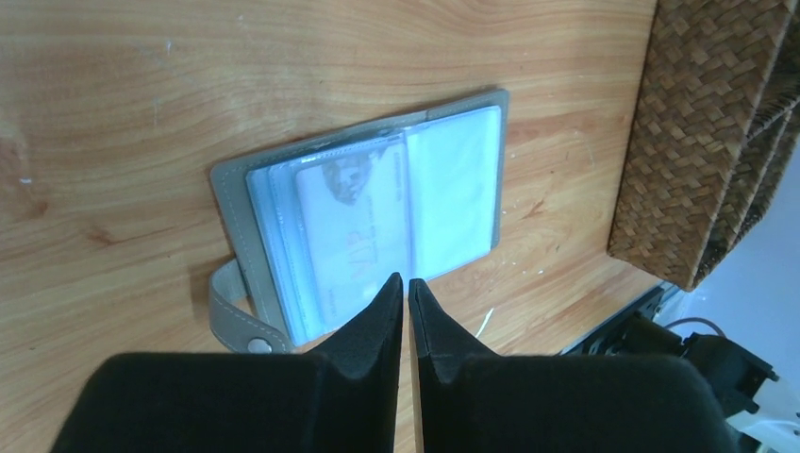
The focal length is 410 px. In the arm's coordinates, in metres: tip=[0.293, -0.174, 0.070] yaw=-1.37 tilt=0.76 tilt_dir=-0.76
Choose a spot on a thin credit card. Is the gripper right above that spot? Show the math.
Thin credit card: pixel (351, 188)
Where the gripper would land: (334, 227)
Gap right in the image ≈ 0.010 m
Gap up in the image ≈ 0.017 m
Image right, in the arm's axes = (cos(yaw), sin(yaw)) = (cos(-1.37), sin(-1.37)) = (0.199, -0.980)
Image up, in the arm's axes = (-sin(yaw), cos(yaw)) = (0.980, 0.199)
Move = gap right × image right + gap up × image up = 0.010 × (0.199, -0.980) + 0.017 × (0.980, 0.199) = (0.019, -0.006) m
Goal = tip + move = (0.293, -0.174) + (0.019, -0.006) = (0.312, -0.180) m
Length of the move = √(0.019² + (-0.006)²) = 0.01992 m
Lined up (within 0.02 m)? 0.01992 < 0.02, so yes
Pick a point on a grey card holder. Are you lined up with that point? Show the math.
Grey card holder: pixel (398, 175)
Where the gripper would land: (334, 227)
Gap right in the image ≈ 0.035 m
Gap up in the image ≈ 0.018 m
Image right, in the arm's axes = (cos(yaw), sin(yaw)) = (cos(-1.37), sin(-1.37)) = (0.199, -0.980)
Image up, in the arm's axes = (-sin(yaw), cos(yaw)) = (0.980, 0.199)
Move = gap right × image right + gap up × image up = 0.035 × (0.199, -0.980) + 0.018 × (0.980, 0.199) = (0.025, -0.031) m
Goal = tip + move = (0.293, -0.174) + (0.025, -0.031) = (0.318, -0.205) m
Length of the move = √(0.025² + (-0.031)²) = 0.040 m
Lined up (within 0.02 m)? 0.040 ≥ 0.02, so no
